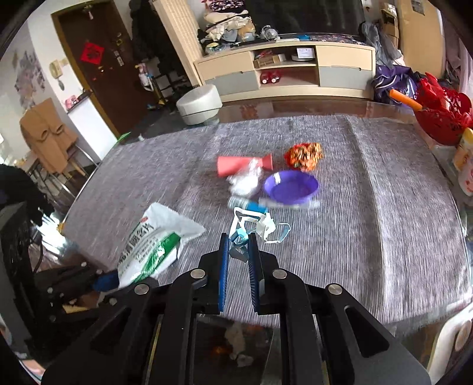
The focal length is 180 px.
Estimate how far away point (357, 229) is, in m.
0.19
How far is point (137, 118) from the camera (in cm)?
207.0
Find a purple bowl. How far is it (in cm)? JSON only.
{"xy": [288, 186], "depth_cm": 24.5}
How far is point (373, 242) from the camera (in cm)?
17.3
